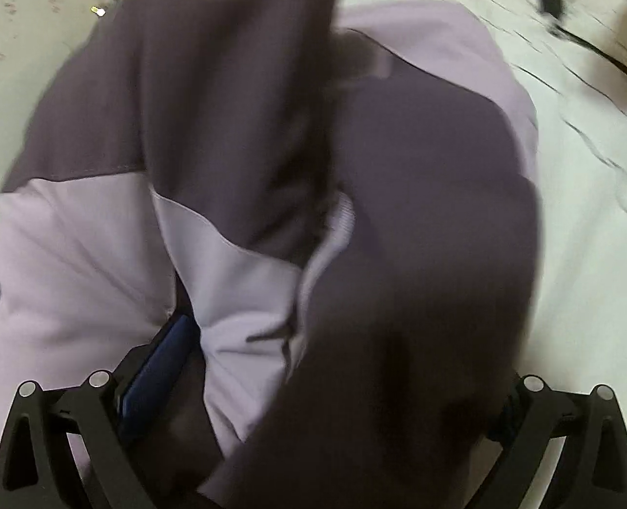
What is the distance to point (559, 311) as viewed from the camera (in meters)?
0.112

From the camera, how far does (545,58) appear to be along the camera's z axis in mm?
182

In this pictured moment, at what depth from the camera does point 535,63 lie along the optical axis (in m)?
0.188

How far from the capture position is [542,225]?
0.136m

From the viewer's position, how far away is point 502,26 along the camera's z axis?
0.780ft

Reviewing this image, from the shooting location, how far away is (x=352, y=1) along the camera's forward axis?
491 mm

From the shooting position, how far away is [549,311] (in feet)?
0.380

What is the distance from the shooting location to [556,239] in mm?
128

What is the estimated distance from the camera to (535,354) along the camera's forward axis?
0.111m
